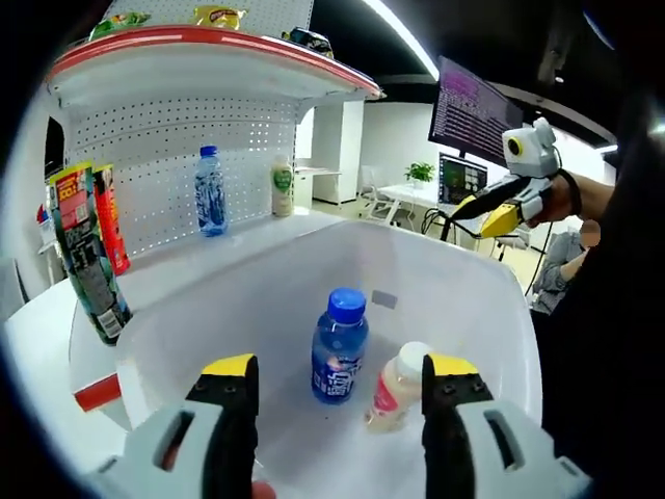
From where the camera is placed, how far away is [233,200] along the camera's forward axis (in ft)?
1.808

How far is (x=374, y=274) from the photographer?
1.332 feet

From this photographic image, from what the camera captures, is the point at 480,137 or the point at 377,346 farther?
the point at 480,137

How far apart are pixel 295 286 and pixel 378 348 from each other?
0.753 ft

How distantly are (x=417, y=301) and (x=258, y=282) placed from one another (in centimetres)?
27.7

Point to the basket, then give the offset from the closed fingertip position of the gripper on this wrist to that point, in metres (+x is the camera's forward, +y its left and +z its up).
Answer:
[457,282], offset (0.196, -0.197, 0.002)

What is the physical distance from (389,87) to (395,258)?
17.228 feet

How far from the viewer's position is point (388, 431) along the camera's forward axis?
0.243 meters

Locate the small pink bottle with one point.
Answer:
[396, 388]

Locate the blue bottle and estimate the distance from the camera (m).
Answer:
[338,348], 0.224 m

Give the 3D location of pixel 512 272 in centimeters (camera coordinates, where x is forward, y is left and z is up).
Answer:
(25.1, -26.0, -3.0)

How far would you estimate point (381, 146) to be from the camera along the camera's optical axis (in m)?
4.650

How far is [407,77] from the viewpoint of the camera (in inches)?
117.51

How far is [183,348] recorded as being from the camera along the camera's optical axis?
156 mm

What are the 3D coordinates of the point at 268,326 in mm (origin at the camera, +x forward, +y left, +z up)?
(257, 89, -94)

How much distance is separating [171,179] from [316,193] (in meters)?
4.328

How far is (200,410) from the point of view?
0.047 metres

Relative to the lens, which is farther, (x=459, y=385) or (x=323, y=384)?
(x=323, y=384)

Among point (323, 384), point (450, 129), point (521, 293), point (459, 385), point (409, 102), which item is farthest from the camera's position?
point (409, 102)

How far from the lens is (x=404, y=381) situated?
0.189 metres
